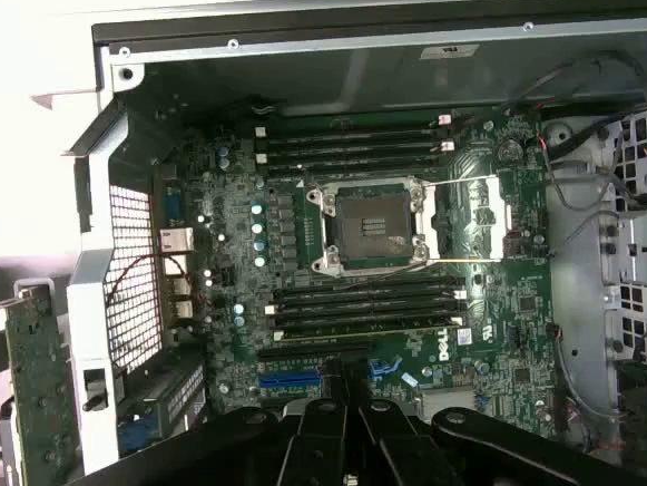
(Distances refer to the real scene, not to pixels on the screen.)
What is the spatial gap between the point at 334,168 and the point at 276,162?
0.046m

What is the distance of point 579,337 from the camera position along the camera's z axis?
1.234 feet

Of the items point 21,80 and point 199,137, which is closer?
point 21,80

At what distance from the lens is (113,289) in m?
0.230

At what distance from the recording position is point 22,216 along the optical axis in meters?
0.364

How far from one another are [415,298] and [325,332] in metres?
0.077

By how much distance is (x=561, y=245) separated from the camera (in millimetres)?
365

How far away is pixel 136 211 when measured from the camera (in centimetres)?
28.6

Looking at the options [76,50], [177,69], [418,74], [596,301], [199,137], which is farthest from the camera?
[596,301]

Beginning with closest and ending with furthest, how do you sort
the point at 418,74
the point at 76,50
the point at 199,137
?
the point at 76,50 < the point at 418,74 < the point at 199,137

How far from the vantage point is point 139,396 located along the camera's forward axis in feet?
0.813

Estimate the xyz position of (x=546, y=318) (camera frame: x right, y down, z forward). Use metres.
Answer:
(0.183, 0.062, 0.358)

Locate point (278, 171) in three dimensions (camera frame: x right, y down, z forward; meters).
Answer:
(-0.035, -0.057, 0.348)

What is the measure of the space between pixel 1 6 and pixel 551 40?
10.40 inches

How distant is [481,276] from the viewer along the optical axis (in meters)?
0.355

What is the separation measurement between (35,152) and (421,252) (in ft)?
1.085

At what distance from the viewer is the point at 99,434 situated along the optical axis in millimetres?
201

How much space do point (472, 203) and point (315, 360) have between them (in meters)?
0.174

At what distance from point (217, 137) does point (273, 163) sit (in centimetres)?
4.9

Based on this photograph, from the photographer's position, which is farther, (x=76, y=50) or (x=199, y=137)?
(x=199, y=137)

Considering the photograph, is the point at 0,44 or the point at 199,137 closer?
the point at 0,44

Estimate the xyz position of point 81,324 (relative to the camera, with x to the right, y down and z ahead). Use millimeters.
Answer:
(-111, 38, 200)

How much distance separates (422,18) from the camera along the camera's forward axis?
0.201m
